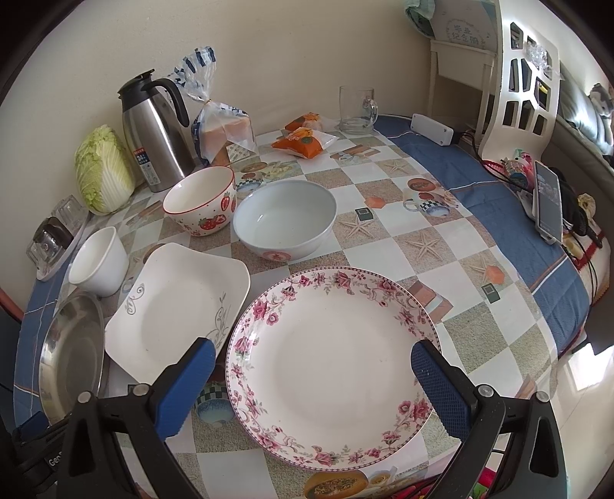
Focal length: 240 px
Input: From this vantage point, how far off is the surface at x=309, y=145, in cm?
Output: 39.8 centimeters
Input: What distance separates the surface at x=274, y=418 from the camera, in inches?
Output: 6.6 inches
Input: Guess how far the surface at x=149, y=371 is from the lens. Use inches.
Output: 7.5 inches
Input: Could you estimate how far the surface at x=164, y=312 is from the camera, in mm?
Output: 241 millimeters
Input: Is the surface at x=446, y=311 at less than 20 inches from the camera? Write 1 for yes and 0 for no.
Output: 1
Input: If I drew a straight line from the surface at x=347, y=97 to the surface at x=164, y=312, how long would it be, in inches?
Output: 21.8 inches
